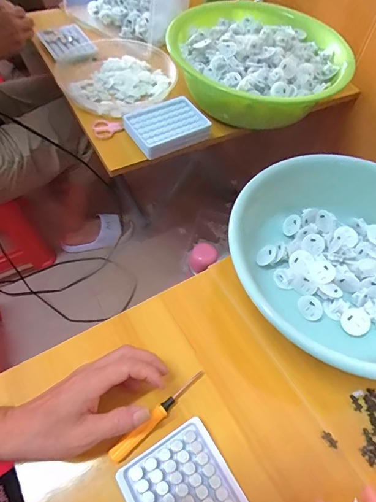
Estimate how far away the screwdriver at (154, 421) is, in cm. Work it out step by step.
Opposite edges: (201, 370), (111, 460)
Physical size parallel to the image plane ≈ 13.7 cm
Size in the image = √((201 − 111)² + (460 − 370)²) = 127 px
Focal length ≈ 340 px
Depth = focal length × physical size ÷ size in the image = 340 × 13.7 ÷ 127 = 36.7 cm
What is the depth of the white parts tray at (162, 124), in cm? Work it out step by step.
Opposite edges: (132, 139), (203, 114)
Physical size parallel to the image plane ≈ 13.7 cm
Size in the image = √((203 − 132)² + (139 − 114)²) = 75 px
Depth = focal length × physical size ÷ size in the image = 340 × 13.7 ÷ 75 = 62.1 cm
